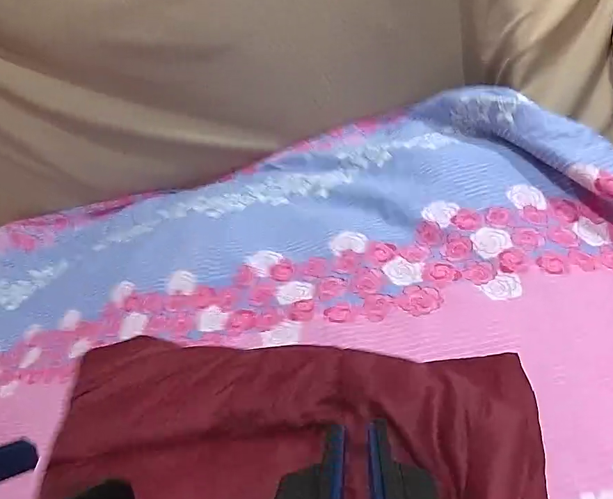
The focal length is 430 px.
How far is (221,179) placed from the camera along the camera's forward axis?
654 mm

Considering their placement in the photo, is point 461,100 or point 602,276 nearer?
point 602,276

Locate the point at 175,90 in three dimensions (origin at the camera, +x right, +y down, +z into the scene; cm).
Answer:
(-19.1, -23.2, 56.9)

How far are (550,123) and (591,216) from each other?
10.4cm

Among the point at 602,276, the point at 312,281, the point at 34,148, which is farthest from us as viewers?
the point at 34,148

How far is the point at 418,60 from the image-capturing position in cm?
54.0

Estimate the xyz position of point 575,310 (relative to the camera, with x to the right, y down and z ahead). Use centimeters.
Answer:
(20.3, 4.0, 27.8)

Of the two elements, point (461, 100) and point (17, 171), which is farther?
point (17, 171)

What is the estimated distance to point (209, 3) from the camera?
0.49 meters

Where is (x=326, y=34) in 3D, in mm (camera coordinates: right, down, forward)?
(18, -290, 524)

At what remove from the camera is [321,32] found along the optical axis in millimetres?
522

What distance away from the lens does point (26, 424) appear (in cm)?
34.1

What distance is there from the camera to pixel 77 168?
2.115ft

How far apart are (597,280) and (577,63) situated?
11.40 inches

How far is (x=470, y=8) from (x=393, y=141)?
21.4 centimetres

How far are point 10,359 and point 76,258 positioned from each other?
18.5cm

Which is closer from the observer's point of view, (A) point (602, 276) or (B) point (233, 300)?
(A) point (602, 276)

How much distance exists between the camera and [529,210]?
0.37 metres

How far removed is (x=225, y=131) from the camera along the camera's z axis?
61.7 centimetres

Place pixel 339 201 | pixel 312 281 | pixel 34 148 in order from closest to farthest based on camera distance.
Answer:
pixel 312 281 < pixel 339 201 < pixel 34 148

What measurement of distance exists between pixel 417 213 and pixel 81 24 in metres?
0.53

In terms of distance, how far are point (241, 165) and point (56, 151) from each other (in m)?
0.33

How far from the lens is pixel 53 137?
60.4cm
